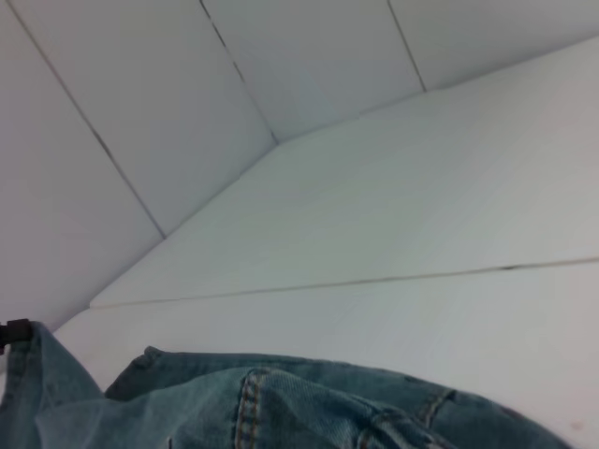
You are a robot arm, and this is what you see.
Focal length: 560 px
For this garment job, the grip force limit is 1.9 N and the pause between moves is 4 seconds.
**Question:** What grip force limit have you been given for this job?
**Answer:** The grip force limit is 1.9 N.

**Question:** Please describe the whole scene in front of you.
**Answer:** A crumpled piece of blue denim with visible seams lies along the bottom of the view. Behind it is a plain white surface crossed by a thin line, and beyond that are pale panels with dark seams between them. The view is tilted.

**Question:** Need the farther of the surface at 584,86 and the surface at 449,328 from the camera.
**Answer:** surface at 584,86

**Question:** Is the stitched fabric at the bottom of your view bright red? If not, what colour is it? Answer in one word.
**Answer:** Blue

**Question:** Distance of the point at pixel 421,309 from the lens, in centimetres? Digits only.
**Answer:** 43.3

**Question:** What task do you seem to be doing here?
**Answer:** I seem to be handling a piece of denim clothing, perhaps to fold or straighten it.

